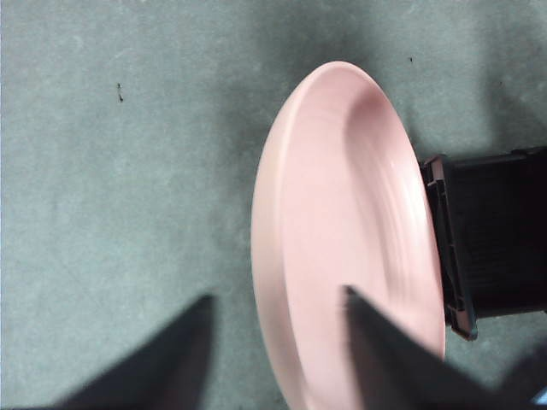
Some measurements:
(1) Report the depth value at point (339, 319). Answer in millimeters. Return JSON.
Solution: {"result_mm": 205}
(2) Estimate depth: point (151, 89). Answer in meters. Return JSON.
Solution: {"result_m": 0.318}
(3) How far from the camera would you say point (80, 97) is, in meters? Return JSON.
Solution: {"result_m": 0.320}
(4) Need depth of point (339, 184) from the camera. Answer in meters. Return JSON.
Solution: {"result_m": 0.234}
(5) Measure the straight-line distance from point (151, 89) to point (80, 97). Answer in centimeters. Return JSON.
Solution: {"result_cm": 5.9}
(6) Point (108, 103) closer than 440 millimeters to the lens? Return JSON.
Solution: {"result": true}
